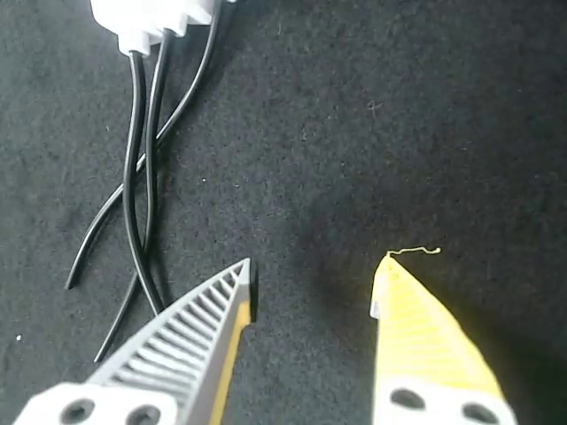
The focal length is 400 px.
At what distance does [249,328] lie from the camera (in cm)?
15.0

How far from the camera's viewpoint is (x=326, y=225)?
143 millimetres

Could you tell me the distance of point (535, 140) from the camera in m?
0.12

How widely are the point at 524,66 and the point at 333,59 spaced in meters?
0.06

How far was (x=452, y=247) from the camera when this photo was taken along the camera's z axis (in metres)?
0.13

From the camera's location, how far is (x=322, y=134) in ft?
0.47

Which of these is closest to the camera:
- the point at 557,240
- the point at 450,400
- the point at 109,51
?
the point at 450,400

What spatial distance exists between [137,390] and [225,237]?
0.08 metres

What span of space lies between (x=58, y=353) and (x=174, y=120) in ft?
0.38

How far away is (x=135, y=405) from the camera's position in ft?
0.23

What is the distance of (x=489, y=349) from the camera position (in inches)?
4.89

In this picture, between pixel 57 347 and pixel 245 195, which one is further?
pixel 57 347

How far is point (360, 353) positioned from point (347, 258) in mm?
32

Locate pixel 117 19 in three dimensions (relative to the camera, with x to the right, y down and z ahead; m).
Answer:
(-0.058, -0.069, 0.149)

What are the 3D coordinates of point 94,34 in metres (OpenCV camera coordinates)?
(-0.081, -0.078, 0.182)

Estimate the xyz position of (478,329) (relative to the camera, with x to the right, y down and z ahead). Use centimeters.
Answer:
(6.3, 3.8, 12.5)

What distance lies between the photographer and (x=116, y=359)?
0.281 ft

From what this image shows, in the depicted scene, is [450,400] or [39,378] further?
[39,378]

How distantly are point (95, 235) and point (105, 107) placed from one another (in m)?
0.06

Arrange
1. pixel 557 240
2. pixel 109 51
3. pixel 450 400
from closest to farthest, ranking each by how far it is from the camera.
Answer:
pixel 450 400
pixel 557 240
pixel 109 51

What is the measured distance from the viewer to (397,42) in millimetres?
138

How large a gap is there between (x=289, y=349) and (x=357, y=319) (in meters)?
0.03

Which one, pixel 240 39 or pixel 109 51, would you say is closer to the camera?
pixel 240 39
